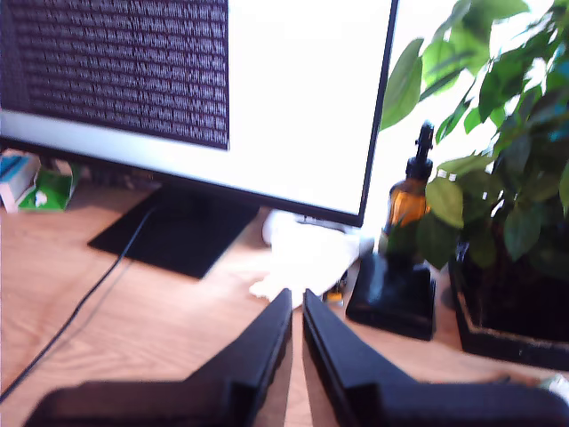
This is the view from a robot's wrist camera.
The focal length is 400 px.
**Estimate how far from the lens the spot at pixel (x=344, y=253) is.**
48.3 centimetres

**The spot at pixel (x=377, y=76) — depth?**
35.8 centimetres

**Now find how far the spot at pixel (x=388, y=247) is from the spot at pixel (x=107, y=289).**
35.4 centimetres

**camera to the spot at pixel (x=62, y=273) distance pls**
52.0 centimetres

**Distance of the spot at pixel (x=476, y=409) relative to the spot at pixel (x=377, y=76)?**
34.3 centimetres

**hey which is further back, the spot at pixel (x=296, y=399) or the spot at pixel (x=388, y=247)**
the spot at pixel (x=388, y=247)

